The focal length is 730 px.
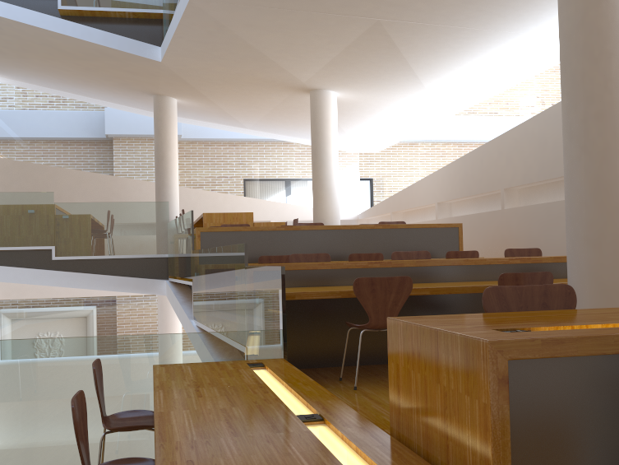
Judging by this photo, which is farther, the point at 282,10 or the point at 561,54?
the point at 282,10

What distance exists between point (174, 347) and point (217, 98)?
357 inches

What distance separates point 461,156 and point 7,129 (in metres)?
9.26

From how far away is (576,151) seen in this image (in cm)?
446

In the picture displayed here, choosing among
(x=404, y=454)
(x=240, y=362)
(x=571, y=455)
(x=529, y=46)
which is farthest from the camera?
(x=529, y=46)

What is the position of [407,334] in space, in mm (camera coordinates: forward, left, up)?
(2278, -305, -318)

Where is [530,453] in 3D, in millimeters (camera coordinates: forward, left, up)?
(1758, -530, -529)

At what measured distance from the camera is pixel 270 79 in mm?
11088

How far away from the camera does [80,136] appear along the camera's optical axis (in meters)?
14.9

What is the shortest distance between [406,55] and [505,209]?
2.31m

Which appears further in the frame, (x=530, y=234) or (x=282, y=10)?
(x=530, y=234)

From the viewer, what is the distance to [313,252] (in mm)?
8411

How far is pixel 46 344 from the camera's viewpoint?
4.14m

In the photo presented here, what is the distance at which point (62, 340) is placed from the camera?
415 cm

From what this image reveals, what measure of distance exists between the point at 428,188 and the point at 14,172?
26.9ft

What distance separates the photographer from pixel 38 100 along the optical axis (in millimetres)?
14741

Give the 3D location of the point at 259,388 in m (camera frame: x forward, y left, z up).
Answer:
(3.30, 0.23, -0.71)

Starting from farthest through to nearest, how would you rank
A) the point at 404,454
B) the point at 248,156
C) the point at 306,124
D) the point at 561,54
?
the point at 248,156 → the point at 306,124 → the point at 561,54 → the point at 404,454

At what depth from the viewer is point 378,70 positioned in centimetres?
1000

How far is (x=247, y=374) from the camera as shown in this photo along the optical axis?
3.73 meters

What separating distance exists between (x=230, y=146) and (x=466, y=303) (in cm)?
1054

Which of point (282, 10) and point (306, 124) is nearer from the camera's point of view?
point (282, 10)

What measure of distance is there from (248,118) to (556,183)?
286 inches
